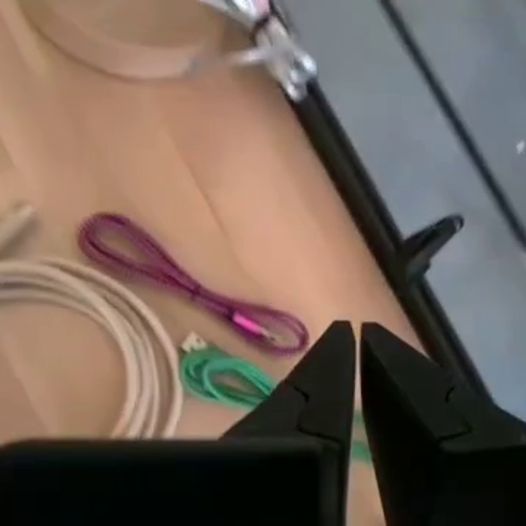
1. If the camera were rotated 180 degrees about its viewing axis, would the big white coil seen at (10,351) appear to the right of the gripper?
yes
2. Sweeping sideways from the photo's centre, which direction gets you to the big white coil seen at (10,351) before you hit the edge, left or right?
left
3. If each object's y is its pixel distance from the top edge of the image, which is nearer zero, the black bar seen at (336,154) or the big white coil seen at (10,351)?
the black bar
